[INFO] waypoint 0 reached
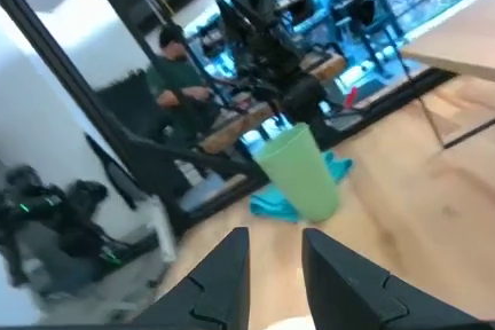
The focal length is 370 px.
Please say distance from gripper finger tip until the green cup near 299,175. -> 387 mm
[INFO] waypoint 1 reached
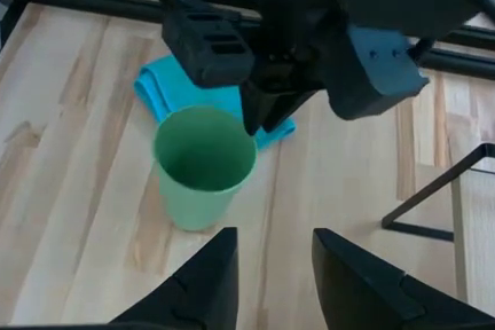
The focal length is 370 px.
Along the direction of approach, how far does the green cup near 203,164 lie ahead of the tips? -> 273 mm
